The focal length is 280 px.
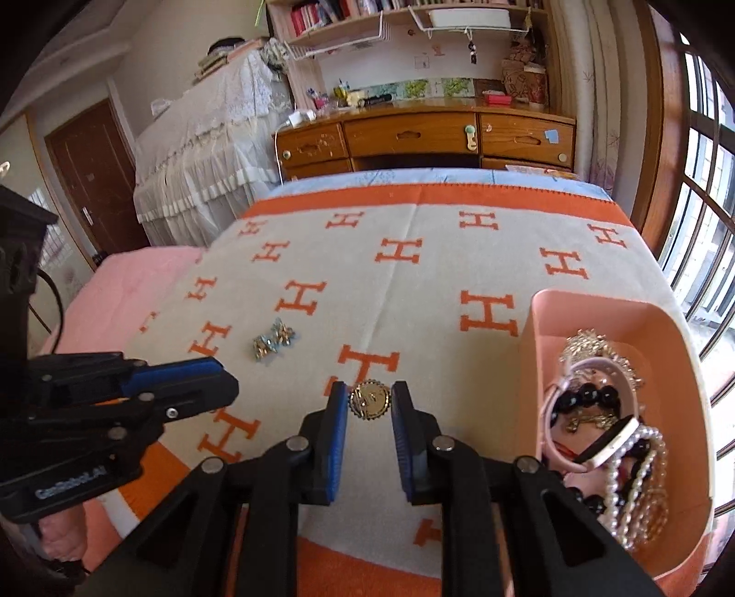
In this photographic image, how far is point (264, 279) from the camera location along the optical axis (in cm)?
30.5

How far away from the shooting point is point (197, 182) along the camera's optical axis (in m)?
1.171

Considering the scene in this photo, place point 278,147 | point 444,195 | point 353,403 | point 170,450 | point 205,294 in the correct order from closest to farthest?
point 353,403 → point 170,450 → point 205,294 → point 444,195 → point 278,147

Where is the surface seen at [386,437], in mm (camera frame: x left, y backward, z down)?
(-11, -160, 74)

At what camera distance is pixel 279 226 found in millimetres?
397

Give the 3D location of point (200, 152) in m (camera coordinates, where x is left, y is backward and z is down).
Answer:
(0.856, -1.067, -0.839)

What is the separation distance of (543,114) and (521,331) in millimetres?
862

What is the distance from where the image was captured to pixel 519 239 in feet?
0.862

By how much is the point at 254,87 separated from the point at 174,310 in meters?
1.222

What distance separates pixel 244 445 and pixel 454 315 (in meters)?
0.187

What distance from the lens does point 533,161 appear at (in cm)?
71.6

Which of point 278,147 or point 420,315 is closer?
point 420,315

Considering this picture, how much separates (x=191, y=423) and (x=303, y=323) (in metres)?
0.136

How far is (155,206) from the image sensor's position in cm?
143.5

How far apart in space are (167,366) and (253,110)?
1.360 metres

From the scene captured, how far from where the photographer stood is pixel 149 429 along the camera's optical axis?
0.077m

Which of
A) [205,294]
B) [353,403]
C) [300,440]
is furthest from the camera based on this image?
[205,294]

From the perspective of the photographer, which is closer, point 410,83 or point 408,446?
point 408,446

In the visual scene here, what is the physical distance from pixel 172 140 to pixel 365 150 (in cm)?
129.1

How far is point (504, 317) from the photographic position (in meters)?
0.202

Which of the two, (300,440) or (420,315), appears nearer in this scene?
(300,440)

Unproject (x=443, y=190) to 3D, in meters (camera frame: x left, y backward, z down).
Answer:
(-0.110, -0.369, -0.183)

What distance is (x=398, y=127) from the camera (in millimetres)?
818
